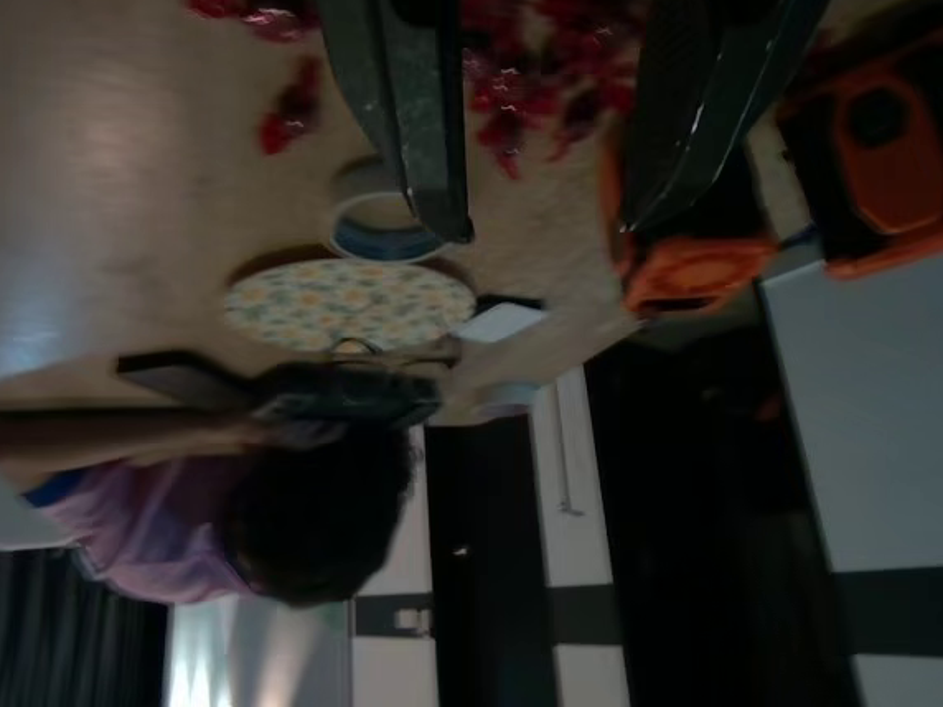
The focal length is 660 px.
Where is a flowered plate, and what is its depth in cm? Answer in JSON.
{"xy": [314, 304], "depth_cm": 50.4}
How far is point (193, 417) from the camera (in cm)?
75.4
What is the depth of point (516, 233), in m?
0.439
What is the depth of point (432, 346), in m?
0.643
